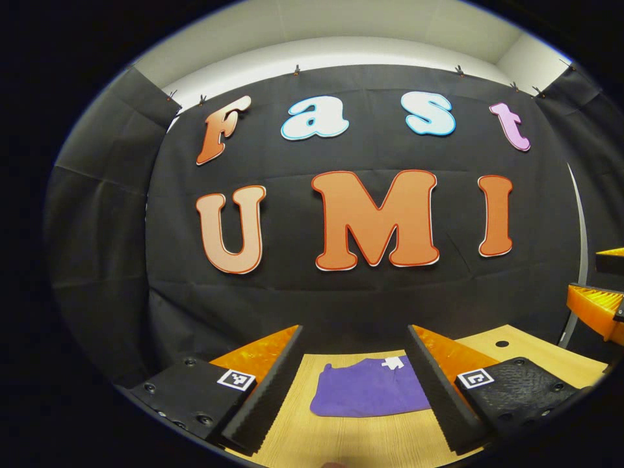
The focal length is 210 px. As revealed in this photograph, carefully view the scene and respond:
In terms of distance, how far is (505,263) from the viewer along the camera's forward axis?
0.47m

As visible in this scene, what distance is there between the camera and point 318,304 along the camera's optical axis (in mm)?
644

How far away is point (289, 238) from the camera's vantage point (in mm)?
638

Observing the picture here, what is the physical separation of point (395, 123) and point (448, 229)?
430 mm

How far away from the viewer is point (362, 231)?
575 millimetres

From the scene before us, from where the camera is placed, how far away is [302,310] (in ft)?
2.16

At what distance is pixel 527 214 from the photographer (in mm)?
429

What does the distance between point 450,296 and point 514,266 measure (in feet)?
0.94

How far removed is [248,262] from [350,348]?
1.653ft

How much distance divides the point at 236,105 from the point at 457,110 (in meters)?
0.89

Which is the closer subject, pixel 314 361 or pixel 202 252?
pixel 314 361

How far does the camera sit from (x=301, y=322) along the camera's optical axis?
2.192 ft

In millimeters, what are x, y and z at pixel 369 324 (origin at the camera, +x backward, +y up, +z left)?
(-618, -345, -182)

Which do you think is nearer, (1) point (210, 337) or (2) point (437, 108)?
(2) point (437, 108)

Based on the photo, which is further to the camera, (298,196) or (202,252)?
(202,252)

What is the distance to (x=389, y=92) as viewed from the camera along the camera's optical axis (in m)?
0.55

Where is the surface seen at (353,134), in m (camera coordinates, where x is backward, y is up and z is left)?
(-0.587, 0.362, -0.119)

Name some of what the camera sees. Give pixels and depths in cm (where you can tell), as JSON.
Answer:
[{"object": "wooden table", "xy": [352, 439]}, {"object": "purple garment", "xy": [368, 390], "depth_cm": 39.9}]
